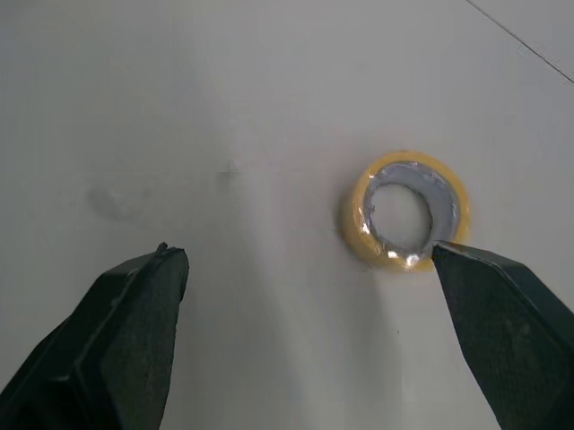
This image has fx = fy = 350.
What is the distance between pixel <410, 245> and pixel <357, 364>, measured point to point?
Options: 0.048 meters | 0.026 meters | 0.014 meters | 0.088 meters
0.048 meters

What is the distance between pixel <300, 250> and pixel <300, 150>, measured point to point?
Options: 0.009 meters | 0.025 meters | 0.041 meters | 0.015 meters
0.041 meters

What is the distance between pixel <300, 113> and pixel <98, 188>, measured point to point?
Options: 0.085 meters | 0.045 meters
0.085 meters

